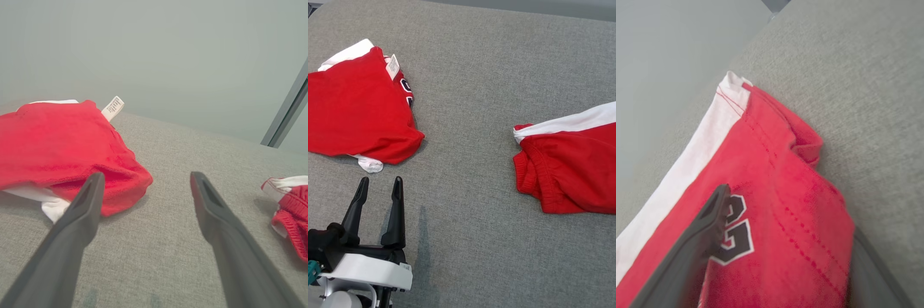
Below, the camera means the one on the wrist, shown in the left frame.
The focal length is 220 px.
Checking: how far is the garment at (22, 144) from my camera right now? Measure in centimetres. No need to be exact.
23 centimetres
Depth-wise, how much farther is the point at (225, 77) than the point at (143, 189)? Measure in centimetres. No need to be exact.
43 centimetres
Does the gap between the lens and the point at (136, 139) exceed 25 centimetres? Return a boolean.
true
How far away does the point at (226, 64) sit from the point where this was shot? Measure in centimetres. No need to be exact.
62 centimetres
